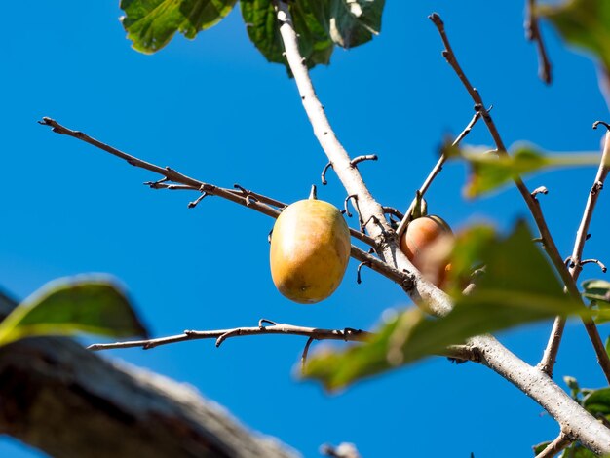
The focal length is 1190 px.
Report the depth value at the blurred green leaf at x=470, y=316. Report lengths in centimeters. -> About 42.8 centimeters
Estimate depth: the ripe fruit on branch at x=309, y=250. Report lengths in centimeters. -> About 83.3 centimeters
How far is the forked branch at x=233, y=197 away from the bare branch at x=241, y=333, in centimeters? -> About 11.0 centimeters
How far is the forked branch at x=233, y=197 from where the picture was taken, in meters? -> About 0.821 meters
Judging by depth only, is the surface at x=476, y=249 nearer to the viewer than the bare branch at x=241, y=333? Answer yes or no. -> Yes
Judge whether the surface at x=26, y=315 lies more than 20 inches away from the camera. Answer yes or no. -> No
